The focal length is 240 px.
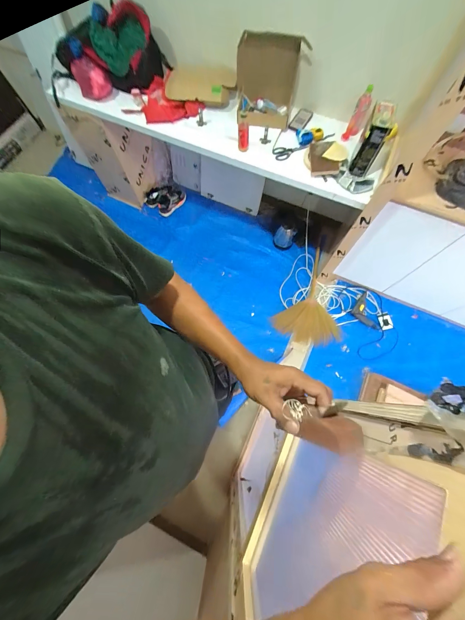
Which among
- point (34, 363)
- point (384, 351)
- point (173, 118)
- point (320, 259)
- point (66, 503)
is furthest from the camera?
point (320, 259)

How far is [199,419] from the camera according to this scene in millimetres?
383

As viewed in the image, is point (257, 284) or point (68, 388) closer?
point (68, 388)

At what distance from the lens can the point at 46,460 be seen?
17.5cm

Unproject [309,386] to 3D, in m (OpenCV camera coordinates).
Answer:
(0.109, 0.109, 0.346)

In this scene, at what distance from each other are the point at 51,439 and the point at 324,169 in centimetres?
148.2

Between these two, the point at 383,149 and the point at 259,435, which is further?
the point at 259,435

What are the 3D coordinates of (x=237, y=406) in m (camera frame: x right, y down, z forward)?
(0.030, 0.619, 1.572)

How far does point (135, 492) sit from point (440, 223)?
157.6 cm

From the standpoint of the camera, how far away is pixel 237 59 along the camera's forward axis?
128.4cm

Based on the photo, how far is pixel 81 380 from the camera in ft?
0.630

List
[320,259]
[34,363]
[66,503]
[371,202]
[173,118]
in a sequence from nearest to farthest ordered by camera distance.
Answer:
[34,363]
[66,503]
[371,202]
[173,118]
[320,259]

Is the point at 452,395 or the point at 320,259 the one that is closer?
the point at 452,395

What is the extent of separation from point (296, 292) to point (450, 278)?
0.920 metres

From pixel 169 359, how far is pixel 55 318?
0.155 m

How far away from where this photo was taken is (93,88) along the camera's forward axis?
1389 mm

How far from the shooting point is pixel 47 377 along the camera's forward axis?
0.560 ft

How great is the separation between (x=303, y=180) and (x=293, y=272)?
32.32 inches

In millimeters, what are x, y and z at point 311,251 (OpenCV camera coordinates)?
(649, -482, 2003)

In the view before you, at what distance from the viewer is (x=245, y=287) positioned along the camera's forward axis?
201.4cm

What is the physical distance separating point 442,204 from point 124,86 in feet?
5.904

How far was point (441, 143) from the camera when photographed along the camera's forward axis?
3.798 ft

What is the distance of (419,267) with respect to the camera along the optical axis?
1461 millimetres
